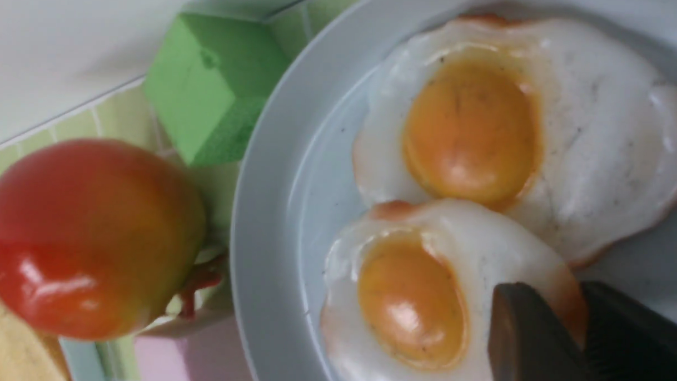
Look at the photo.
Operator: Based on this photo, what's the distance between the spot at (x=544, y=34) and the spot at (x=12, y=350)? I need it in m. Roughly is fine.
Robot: 0.34m
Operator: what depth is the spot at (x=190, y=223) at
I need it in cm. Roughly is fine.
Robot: 19cm
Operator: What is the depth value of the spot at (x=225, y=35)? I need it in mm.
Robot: 161mm
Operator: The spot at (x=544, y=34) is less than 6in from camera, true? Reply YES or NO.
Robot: YES
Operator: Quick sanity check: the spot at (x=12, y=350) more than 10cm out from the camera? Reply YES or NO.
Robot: YES
